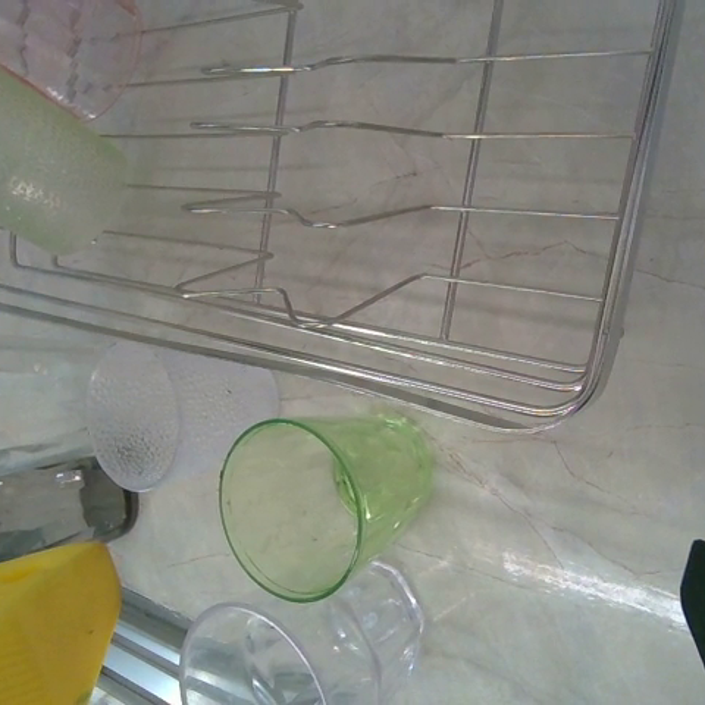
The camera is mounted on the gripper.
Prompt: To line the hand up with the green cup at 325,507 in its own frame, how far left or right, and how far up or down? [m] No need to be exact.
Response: Left 0.04 m / down 0.13 m.

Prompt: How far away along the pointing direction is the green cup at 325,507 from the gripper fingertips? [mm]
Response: 163 mm.

